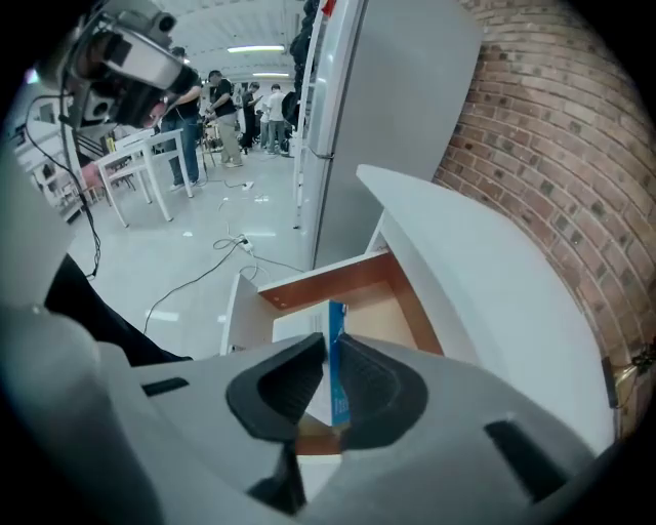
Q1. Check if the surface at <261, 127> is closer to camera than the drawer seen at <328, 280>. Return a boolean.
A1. False

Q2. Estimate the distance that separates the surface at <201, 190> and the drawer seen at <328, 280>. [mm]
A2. Estimated: 2358 mm.

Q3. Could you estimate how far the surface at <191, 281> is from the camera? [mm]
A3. That's 787 mm.

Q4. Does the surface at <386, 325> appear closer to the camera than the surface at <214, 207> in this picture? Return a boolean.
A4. True

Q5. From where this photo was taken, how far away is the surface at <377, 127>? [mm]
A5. 428 mm from the camera.

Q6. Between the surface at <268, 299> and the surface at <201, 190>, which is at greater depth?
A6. It would be the surface at <201, 190>.

